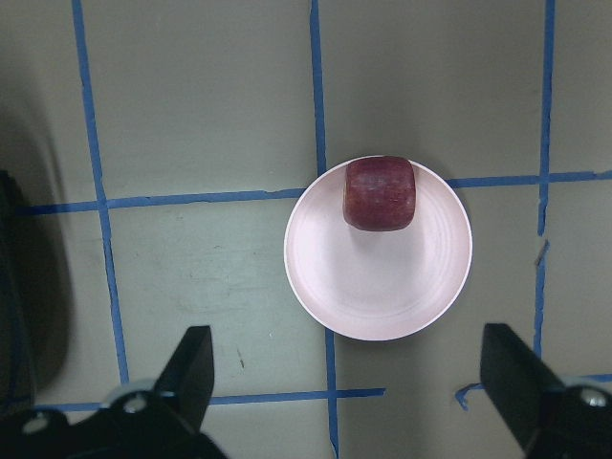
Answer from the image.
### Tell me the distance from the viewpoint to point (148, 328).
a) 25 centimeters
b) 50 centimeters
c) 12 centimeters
b)

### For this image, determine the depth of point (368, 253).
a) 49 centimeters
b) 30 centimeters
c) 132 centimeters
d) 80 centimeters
a)

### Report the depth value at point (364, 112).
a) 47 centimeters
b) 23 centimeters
a)

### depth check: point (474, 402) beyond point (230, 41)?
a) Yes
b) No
a)

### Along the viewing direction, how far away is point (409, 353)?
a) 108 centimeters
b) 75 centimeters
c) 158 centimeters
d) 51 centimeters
d)

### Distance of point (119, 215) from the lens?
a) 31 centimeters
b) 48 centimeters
b)

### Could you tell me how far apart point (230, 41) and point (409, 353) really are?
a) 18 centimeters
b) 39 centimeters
b)

